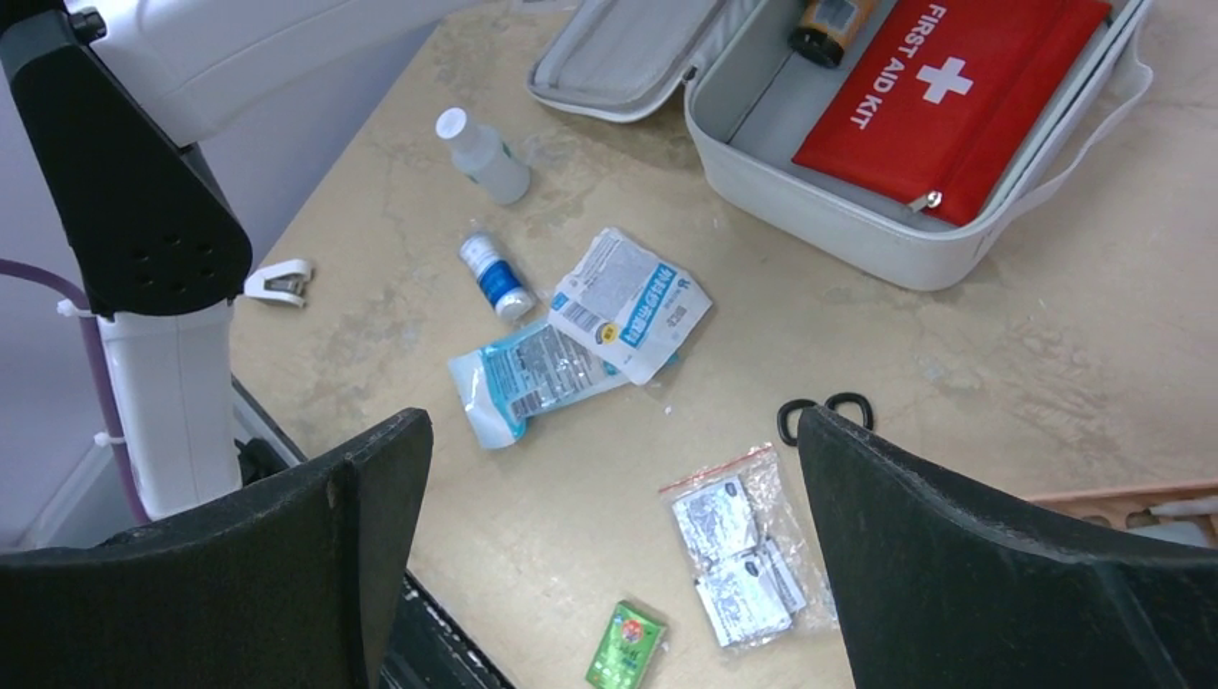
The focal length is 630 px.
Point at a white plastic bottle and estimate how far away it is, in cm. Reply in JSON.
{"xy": [484, 158], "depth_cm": 52.0}
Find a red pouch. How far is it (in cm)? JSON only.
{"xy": [950, 86], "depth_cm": 43.7}
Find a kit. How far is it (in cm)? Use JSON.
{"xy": [637, 49], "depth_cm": 48.9}
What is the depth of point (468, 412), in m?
0.51
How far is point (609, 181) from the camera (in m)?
0.55
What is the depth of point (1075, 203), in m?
0.42
